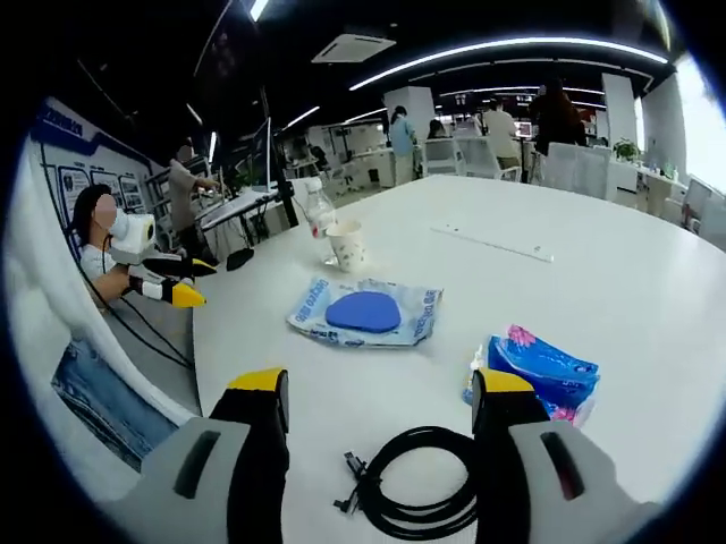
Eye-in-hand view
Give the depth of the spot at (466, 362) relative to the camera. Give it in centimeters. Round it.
24 cm.
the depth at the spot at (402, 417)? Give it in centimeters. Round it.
20 cm.
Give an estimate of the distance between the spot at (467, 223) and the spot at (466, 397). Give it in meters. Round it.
0.45 m.
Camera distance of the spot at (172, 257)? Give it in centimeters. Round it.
29 cm.
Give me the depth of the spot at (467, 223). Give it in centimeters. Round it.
56 cm.
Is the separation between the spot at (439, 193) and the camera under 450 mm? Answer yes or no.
No.
